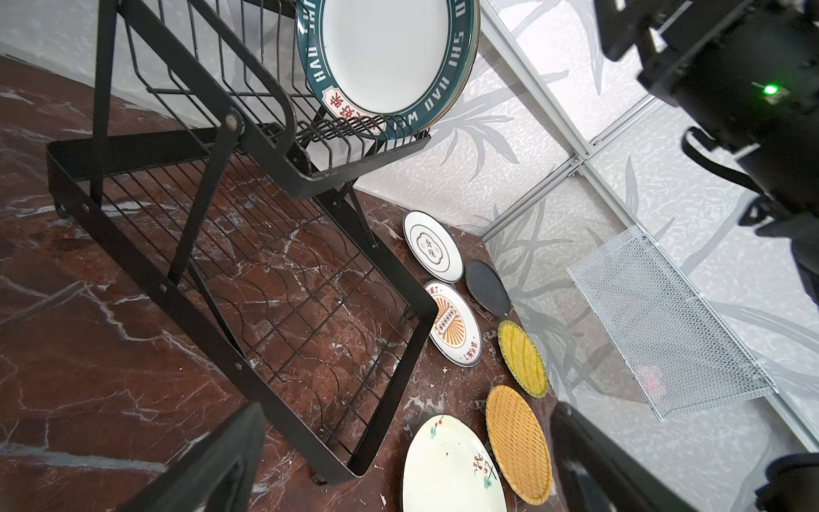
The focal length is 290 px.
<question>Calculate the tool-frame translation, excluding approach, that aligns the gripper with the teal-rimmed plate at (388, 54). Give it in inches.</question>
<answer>Left: 0.9 inches / up: 5.3 inches.</answer>
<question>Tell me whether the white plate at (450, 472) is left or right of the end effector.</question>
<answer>Right.</answer>
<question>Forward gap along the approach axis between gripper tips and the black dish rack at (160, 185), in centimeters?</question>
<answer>30.3 centimeters.</answer>
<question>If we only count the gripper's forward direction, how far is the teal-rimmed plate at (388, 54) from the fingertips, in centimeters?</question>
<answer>34.5 centimeters.</answer>
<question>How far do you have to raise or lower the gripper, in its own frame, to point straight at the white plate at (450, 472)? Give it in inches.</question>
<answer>Down: 14.5 inches.</answer>
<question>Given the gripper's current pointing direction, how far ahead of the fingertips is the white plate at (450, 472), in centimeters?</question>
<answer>17.8 centimeters.</answer>
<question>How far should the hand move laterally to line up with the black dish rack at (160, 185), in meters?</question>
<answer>Left: 0.317 meters.</answer>
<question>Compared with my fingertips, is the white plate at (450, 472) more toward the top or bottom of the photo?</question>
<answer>Bottom.</answer>
